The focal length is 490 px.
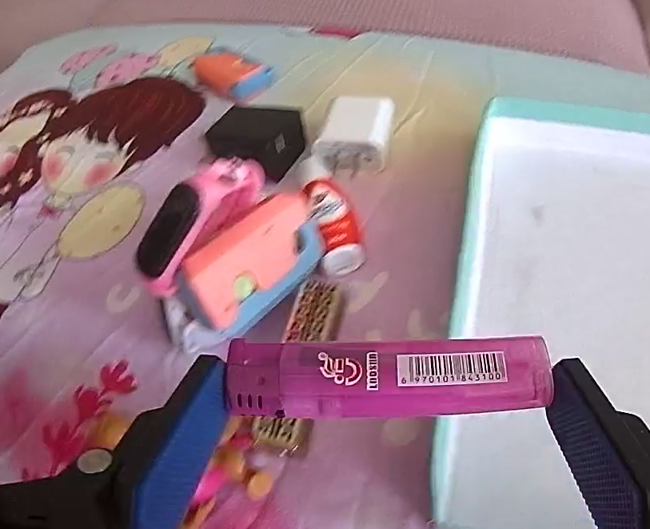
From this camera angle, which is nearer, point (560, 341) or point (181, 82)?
point (560, 341)

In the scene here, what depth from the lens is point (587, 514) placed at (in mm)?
151

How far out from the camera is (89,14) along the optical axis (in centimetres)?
66.2

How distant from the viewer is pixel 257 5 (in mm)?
497

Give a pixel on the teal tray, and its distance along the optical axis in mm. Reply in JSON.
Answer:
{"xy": [460, 297], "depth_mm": 188}

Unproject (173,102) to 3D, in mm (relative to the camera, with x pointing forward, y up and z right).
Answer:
(367, 127, -124)

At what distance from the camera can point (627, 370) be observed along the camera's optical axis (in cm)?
18.0

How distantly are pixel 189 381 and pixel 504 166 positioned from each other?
226 millimetres

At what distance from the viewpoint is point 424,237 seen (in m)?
0.251

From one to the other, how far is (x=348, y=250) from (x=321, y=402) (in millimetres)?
133

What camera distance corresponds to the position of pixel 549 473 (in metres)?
0.164

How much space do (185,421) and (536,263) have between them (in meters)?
0.187

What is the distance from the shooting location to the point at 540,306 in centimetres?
21.0

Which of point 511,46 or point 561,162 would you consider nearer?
point 561,162

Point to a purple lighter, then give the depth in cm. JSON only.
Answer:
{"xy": [389, 377], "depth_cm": 11.1}

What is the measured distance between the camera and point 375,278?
24.1cm

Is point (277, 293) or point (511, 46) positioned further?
point (511, 46)

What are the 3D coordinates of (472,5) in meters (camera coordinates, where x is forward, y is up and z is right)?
(0.430, 0.261, 0.144)

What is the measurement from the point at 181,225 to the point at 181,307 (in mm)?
44
